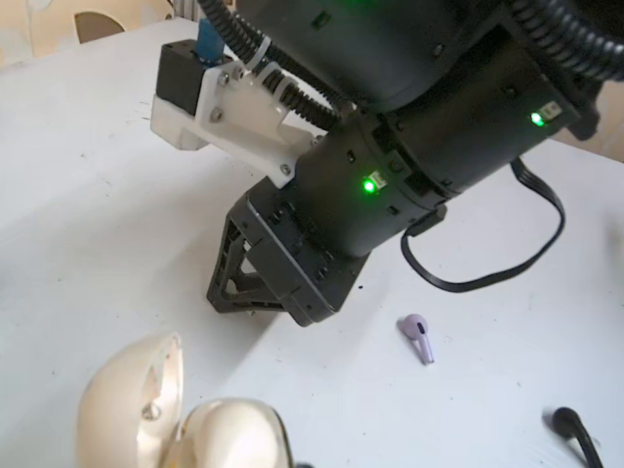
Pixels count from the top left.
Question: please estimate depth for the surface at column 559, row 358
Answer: 0.32m

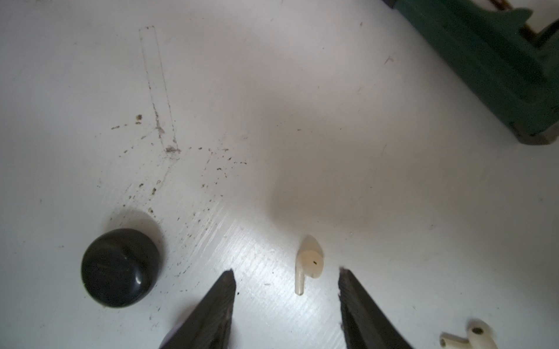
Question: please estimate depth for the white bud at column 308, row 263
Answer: 0.14m

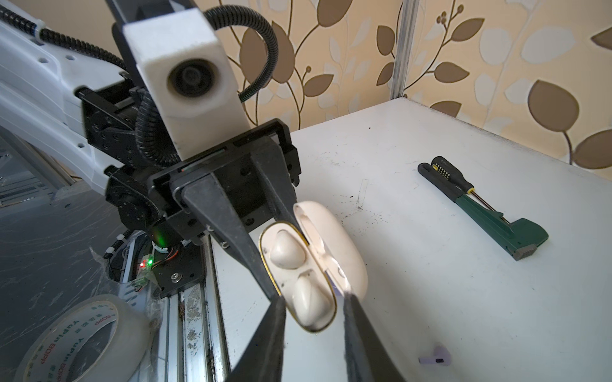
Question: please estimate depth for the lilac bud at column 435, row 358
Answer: 0.23m

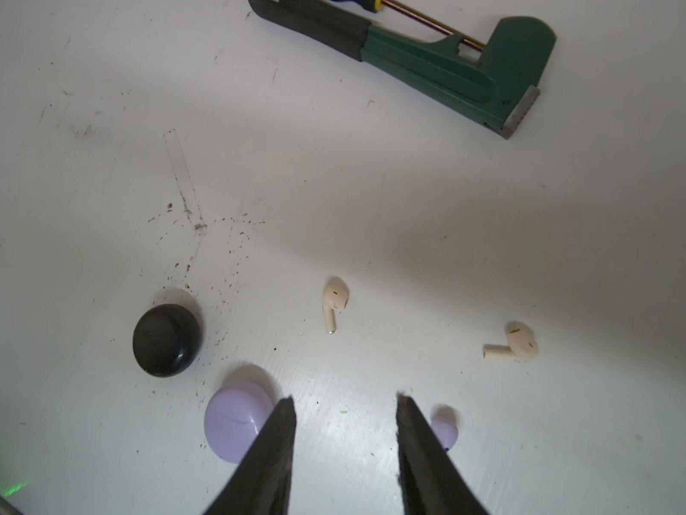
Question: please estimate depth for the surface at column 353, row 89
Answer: 0.21m

